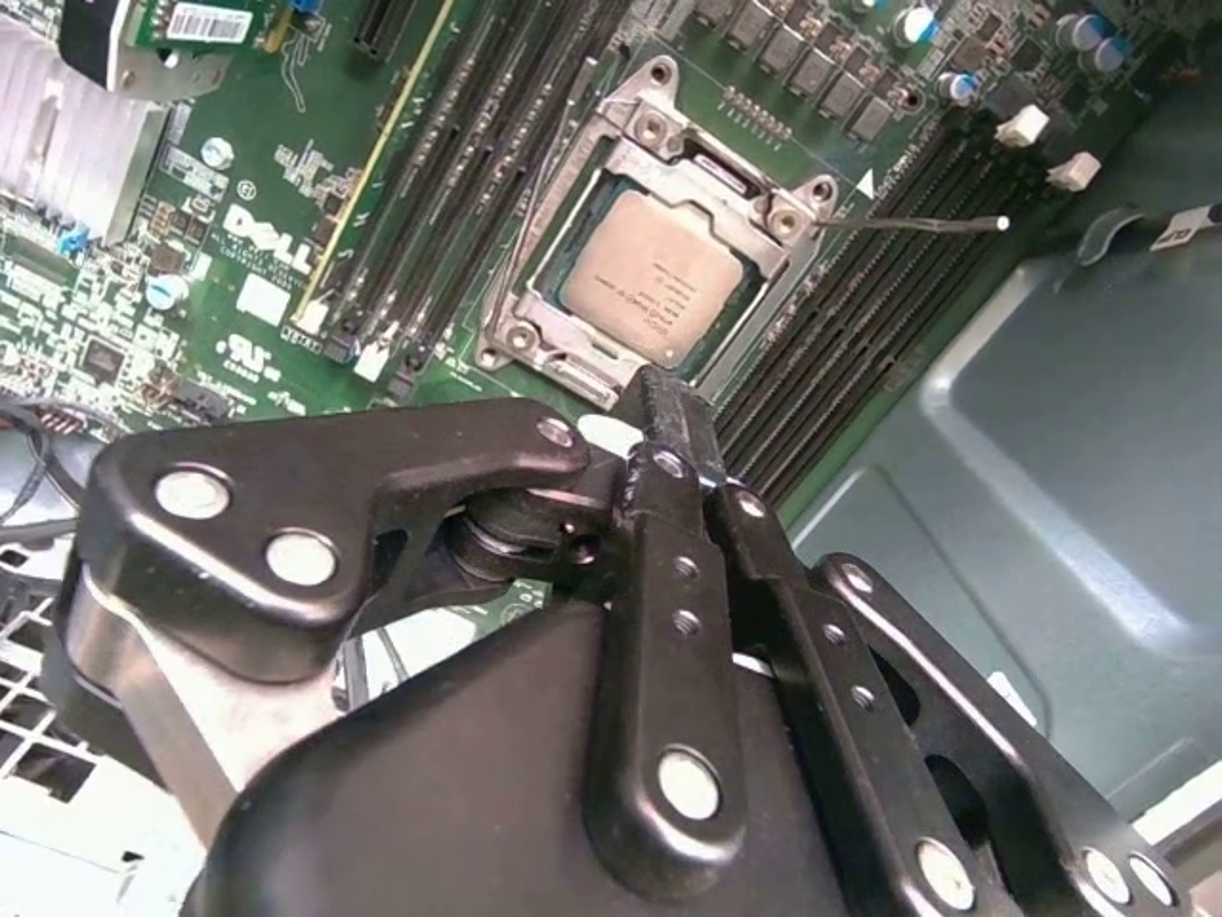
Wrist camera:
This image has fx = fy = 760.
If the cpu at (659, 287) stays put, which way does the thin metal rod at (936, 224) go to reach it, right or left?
left
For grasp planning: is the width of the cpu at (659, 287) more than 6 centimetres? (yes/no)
no
